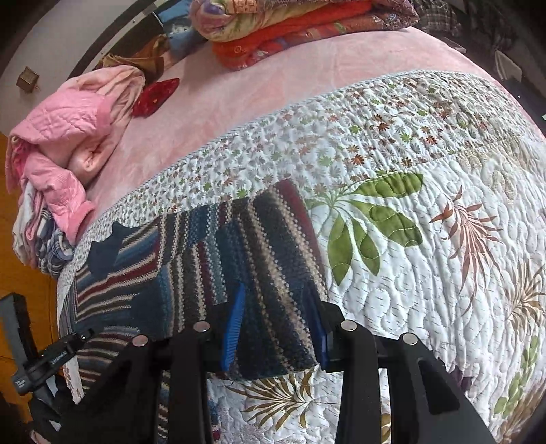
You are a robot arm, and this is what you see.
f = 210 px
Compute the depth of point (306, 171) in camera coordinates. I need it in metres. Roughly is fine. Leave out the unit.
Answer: 0.20
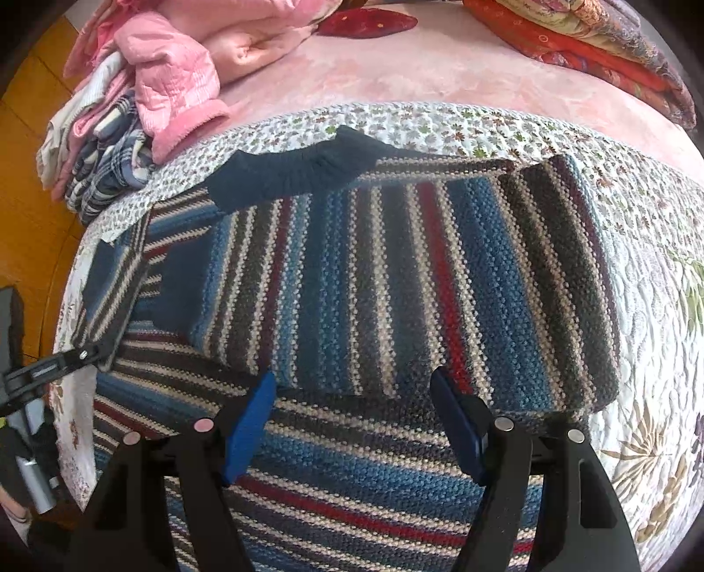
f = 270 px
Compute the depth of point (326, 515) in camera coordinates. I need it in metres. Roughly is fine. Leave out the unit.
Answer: 0.13
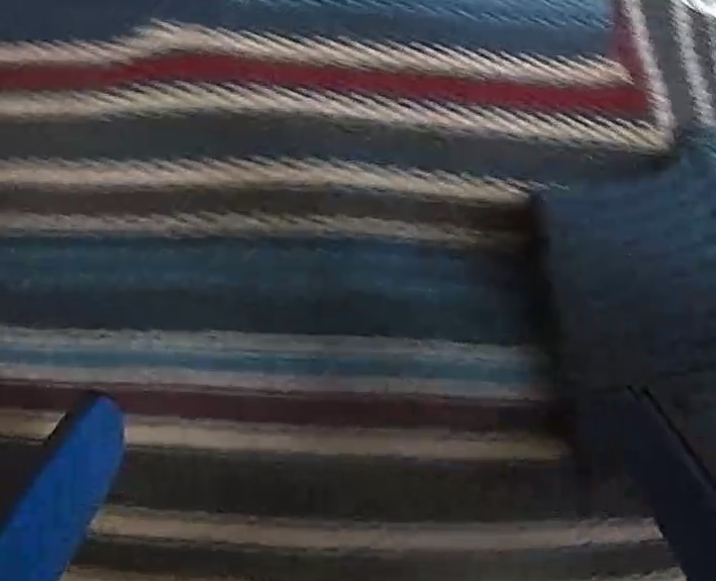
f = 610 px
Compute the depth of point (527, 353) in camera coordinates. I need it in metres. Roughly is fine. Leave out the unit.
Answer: 0.18
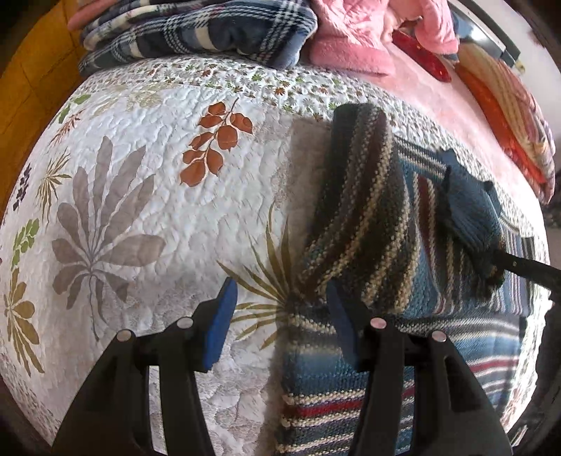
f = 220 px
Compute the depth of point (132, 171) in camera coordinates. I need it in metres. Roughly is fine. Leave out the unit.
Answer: 0.16
